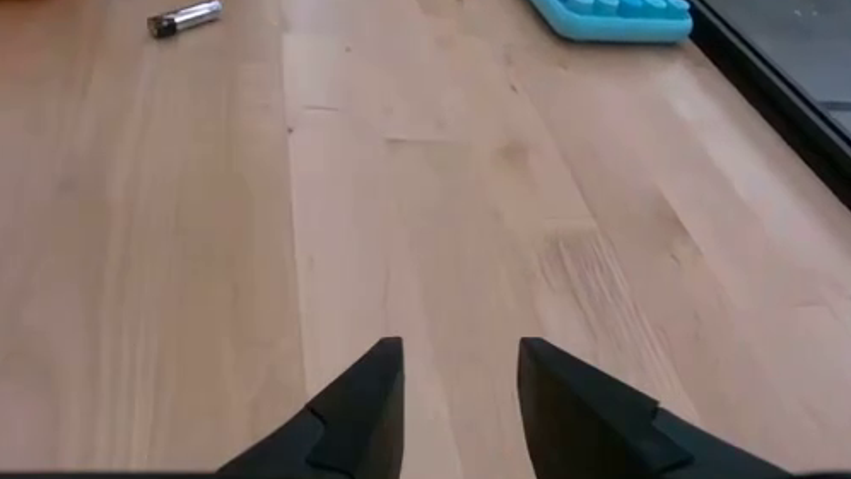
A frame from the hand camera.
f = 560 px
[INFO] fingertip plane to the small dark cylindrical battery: 24.5 cm
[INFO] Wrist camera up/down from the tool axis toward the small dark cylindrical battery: Up
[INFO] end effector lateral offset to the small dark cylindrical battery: 13.2 cm to the left
